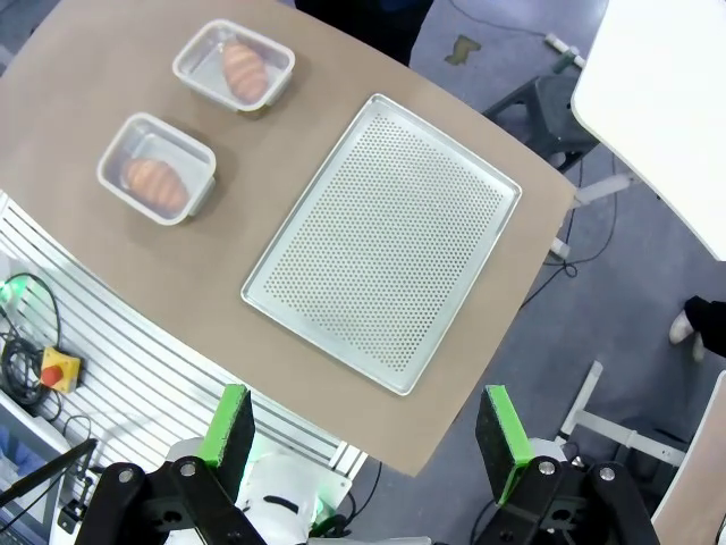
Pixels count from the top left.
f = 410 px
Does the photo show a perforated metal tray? Yes
